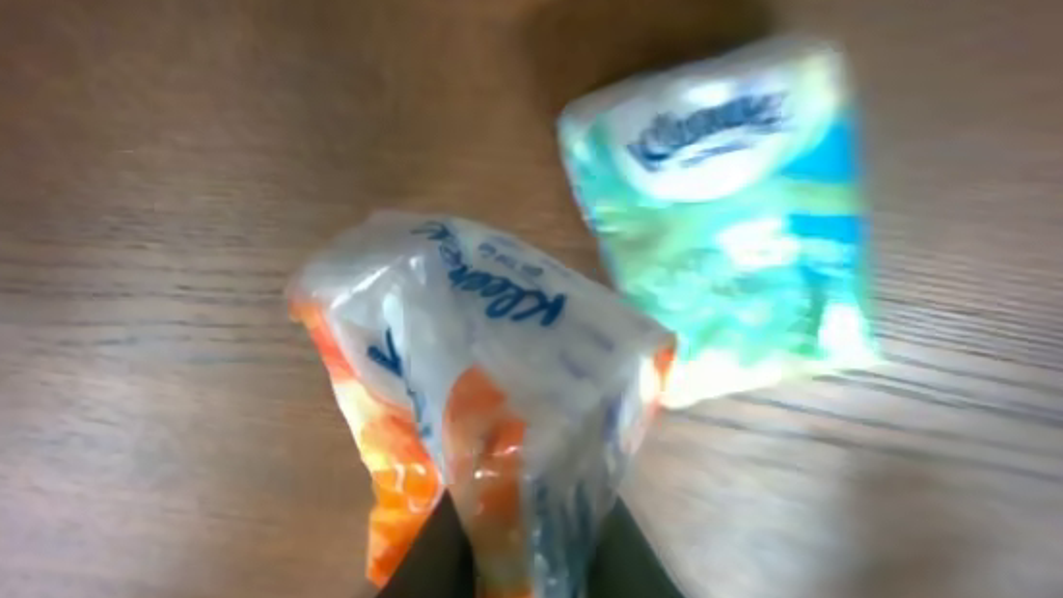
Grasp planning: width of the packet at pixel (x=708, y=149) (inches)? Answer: 2.1 in
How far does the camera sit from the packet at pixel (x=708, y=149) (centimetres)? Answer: 12.4 cm
